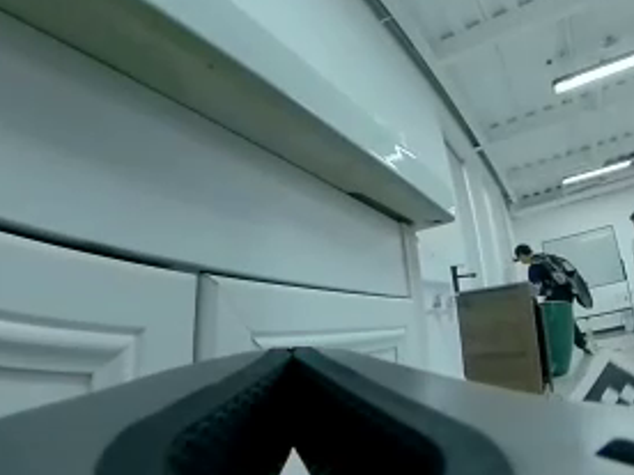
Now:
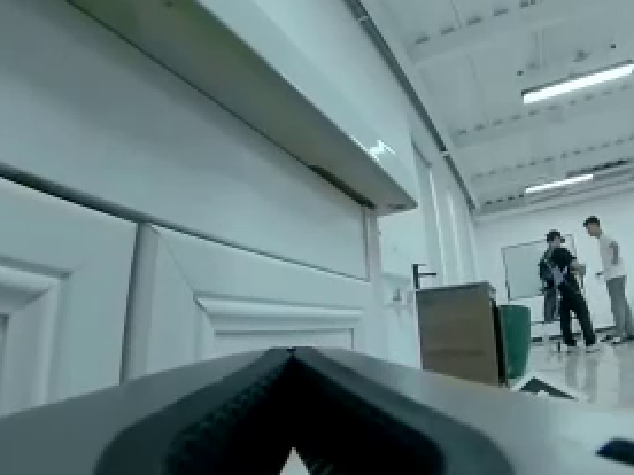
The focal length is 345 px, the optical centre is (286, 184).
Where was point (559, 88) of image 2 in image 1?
[590, 75]
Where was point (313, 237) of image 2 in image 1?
[355, 262]
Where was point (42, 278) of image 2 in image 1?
[117, 337]
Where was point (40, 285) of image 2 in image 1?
[116, 344]
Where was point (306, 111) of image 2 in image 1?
[345, 146]
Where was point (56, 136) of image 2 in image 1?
[117, 203]
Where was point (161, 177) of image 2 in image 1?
[214, 228]
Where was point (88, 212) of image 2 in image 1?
[152, 270]
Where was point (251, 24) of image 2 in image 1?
[288, 71]
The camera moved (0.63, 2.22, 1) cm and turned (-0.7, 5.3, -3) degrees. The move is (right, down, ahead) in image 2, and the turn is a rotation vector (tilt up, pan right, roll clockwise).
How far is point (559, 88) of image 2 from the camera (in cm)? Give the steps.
Match in image 1: (590, 75)
Lens distortion: too large to triangulate
Estimated depth: about 278.5 cm
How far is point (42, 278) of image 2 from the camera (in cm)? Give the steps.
Match in image 1: (117, 337)
Lens distortion: too large to triangulate
Estimated depth: about 10.9 cm
